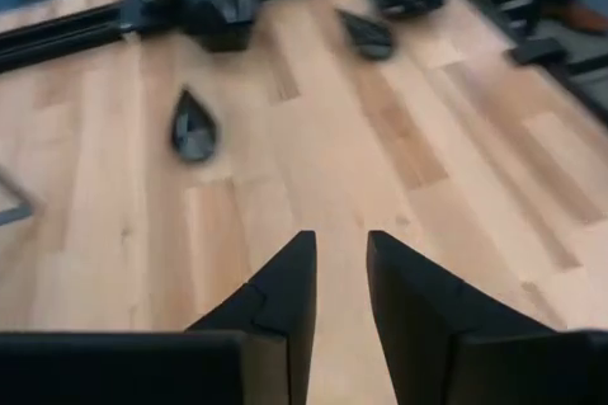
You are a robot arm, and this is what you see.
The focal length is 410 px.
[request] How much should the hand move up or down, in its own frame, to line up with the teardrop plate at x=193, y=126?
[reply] 3.1 cm down
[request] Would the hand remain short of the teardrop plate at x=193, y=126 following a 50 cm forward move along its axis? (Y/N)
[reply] N
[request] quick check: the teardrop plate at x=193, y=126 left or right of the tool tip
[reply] Left
